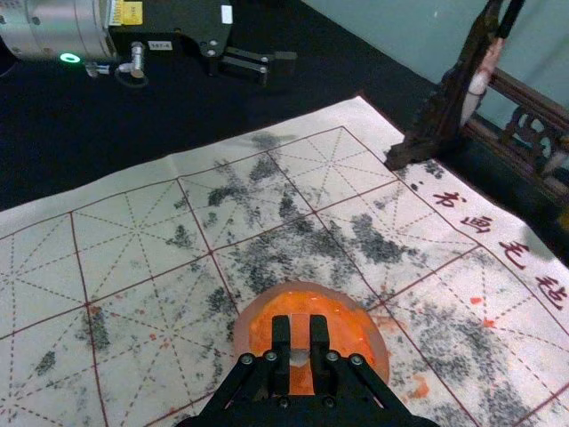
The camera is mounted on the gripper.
### Locate the round dish and estimate the distance from the camera (centimeters).
(243, 336), 22.9 cm

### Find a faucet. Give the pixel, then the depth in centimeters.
No faucet in view, so I can't say.

